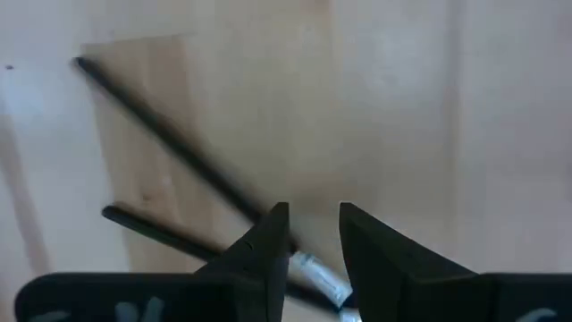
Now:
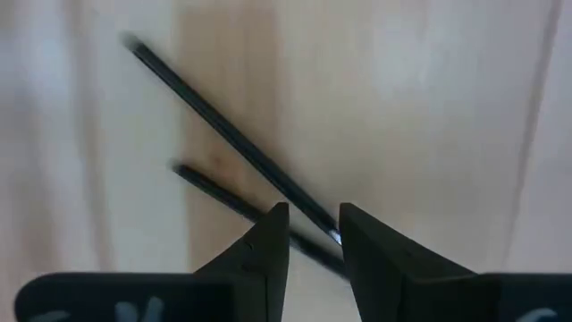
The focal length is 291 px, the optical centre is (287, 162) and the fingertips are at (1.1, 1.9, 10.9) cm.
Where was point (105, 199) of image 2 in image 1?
[42, 249]
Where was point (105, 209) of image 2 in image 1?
[43, 258]
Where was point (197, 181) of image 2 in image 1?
[129, 223]
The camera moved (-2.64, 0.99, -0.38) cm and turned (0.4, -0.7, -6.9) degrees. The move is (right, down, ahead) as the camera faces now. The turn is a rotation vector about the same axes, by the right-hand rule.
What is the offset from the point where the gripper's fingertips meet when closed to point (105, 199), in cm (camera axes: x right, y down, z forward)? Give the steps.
Same point in image 1: (42, 249)
Lens distortion: small
Corrected for the turn = (42, 249) rotated by (-0.4, 0.7, 6.9) degrees = (39, 221)
Shift in x = 39 − 105 = -66 px
Pixels from centre = 39 − 287 = -248 px
Depth = (focal length × move right − pixels from centre × move ahead) / shift = (291 × (-2.64) − (-248) × (-0.38)) / (-66) = (-768.24 − 94.24) / (-66) = -862.48 / (-66) = 13.1 cm
Right of the camera = (x − centre x) × depth / focal length = (105 − 287) × 13.1 / 291 = -8.2 cm
Down from the camera = (y − centre y) × depth / focal length = (199 − 162) × 13.1 / 291 = 1.7 cm
From the fingertips = (right, down, depth) − fingertips = (-8.2, 1.7, 13.1) − (1.1, 1.9, 10.9) = (-9.3, -0.2, 2.2) cm
Would the fingertips close on that exact spot? no
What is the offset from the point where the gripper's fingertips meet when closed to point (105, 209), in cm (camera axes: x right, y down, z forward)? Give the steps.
Same point in image 1: (43, 258)
Lens distortion: small
Corrected for the turn = (43, 258) rotated by (-0.4, 0.7, 6.9) degrees = (39, 230)
Shift in x = 39 − 105 = -66 px
Pixels from centre = 39 − 287 = -248 px
Depth = (focal length × move right − pixels from centre × move ahead) / shift = (291 × (-2.64) − (-248) × (-0.38)) / (-66) = (-768.24 − 94.24) / (-66) = -862.48 / (-66) = 13.1 cm
Right of the camera = (x − centre x) × depth / focal length = (105 − 287) × 13.1 / 291 = -8.2 cm
Down from the camera = (y − centre y) × depth / focal length = (209 − 162) × 13.1 / 291 = 2.1 cm
From the fingertips = (right, down, depth) − fingertips = (-8.2, 2.1, 13.1) − (1.1, 1.9, 10.9) = (-9.3, 0.2, 2.2) cm
Would the fingertips close on that exact spot? no
